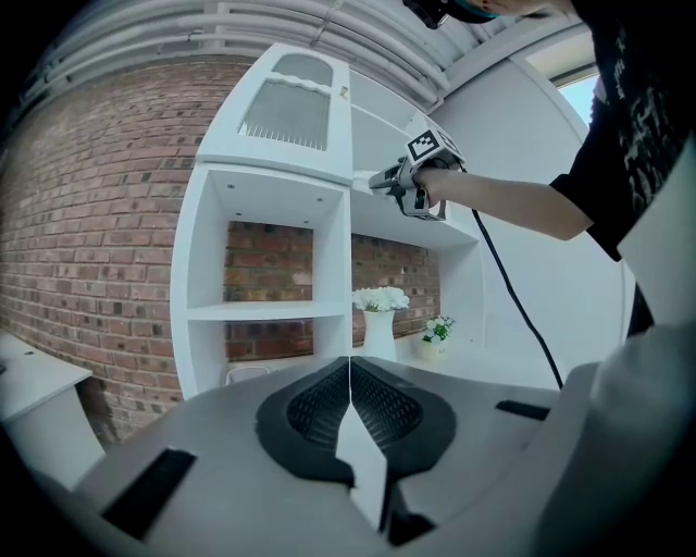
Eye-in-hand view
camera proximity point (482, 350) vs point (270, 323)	point (270, 323)
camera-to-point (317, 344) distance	44.1 cm
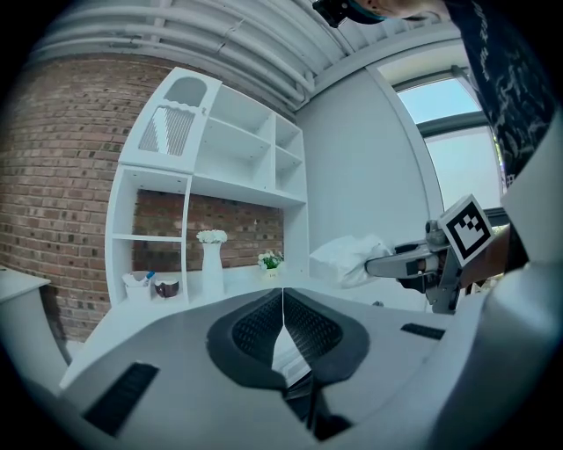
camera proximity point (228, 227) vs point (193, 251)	point (193, 251)
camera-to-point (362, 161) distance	87.0 cm
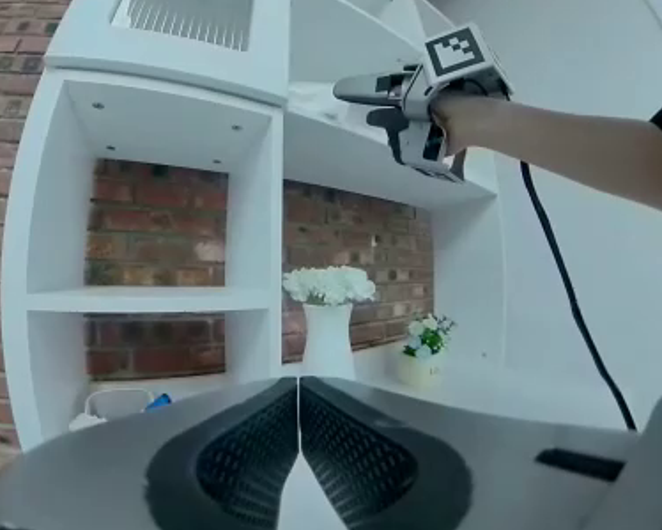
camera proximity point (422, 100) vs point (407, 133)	point (422, 100)
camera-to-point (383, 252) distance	87.3 cm
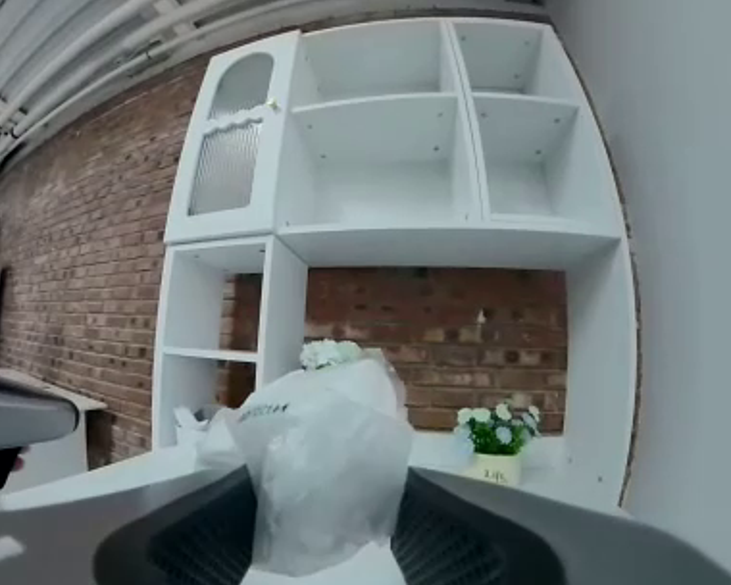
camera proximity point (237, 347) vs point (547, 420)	point (547, 420)
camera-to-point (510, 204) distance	76.6 cm
